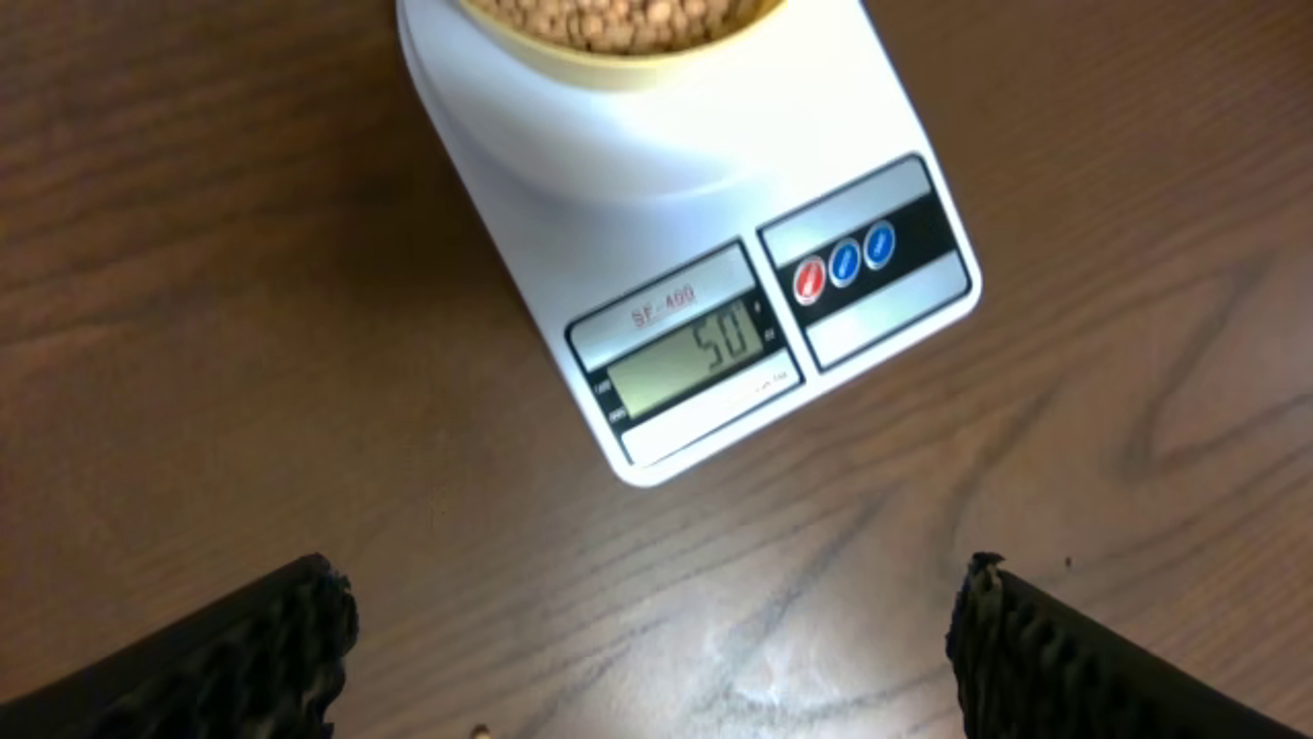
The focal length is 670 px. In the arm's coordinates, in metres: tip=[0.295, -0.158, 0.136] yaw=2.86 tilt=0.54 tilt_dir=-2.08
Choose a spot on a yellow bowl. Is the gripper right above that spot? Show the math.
Yellow bowl: at (589, 70)
Going straight down, the gripper lands at: (604, 493)
Gap right in the picture ≈ -0.009 m
Gap up in the picture ≈ 0.116 m
Picture right, in the arm's axes = (cos(yaw), sin(yaw)) = (cos(2.86), sin(2.86)) = (-0.961, 0.278)
Picture up, in the arm's axes = (-sin(yaw), cos(yaw)) = (-0.278, -0.961)
Move = gap right × picture right + gap up × picture up = -0.009 × (-0.961, 0.278) + 0.116 × (-0.278, -0.961) = (-0.024, -0.114) m
Goal = tip + move = (0.295, -0.158) + (-0.024, -0.114) = (0.271, -0.272) m
Distance to move = √((-0.024)² + (-0.114)²) = 0.116 m
Lined up (within 0.02 m)? 0.116 ≥ 0.02, so no
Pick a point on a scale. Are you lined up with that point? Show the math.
Scale: at (719, 212)
Going straight down, the gripper lands at: (604, 493)
Gap right in the picture ≈ 0.036 m
Gap up in the picture ≈ 0.096 m
Picture right, in the arm's axes = (cos(yaw), sin(yaw)) = (cos(2.86), sin(2.86)) = (-0.961, 0.278)
Picture up, in the arm's axes = (-sin(yaw), cos(yaw)) = (-0.278, -0.961)
Move = gap right × picture right + gap up × picture up = 0.036 × (-0.961, 0.278) + 0.096 × (-0.278, -0.961) = (-0.061, -0.082) m
Goal = tip + move = (0.295, -0.158) + (-0.061, -0.082) = (0.234, -0.240) m
Distance to move = √((-0.061)² + (-0.082)²) = 0.102 m
Lined up (within 0.02 m)? 0.102 ≥ 0.02, so no
